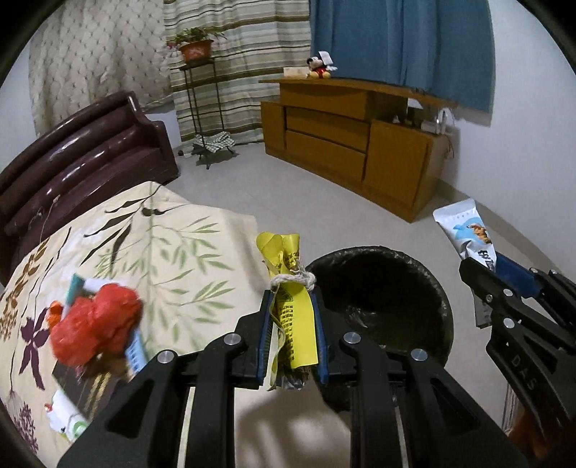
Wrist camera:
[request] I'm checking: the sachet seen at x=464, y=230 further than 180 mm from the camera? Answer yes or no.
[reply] No
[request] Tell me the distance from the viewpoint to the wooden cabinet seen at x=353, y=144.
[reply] 1121 mm
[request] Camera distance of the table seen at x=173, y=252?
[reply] 208 mm
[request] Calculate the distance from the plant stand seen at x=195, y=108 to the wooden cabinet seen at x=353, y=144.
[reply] 1485 mm
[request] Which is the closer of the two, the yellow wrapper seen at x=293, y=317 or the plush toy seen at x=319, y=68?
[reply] The yellow wrapper
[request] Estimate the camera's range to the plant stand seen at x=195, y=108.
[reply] 1611 mm
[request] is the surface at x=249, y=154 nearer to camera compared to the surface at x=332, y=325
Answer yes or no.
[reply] No
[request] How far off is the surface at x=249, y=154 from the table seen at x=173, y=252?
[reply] 1871 mm
